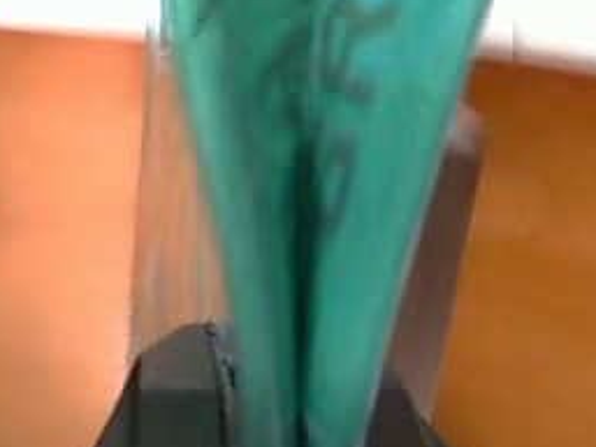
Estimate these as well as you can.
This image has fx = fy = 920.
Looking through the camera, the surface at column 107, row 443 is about 7.0 centimeters away.
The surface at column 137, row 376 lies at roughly 7.6 centimeters from the camera.
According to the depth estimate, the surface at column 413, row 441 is 7.1 centimeters from the camera.
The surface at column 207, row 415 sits 7.1 centimeters from the camera.
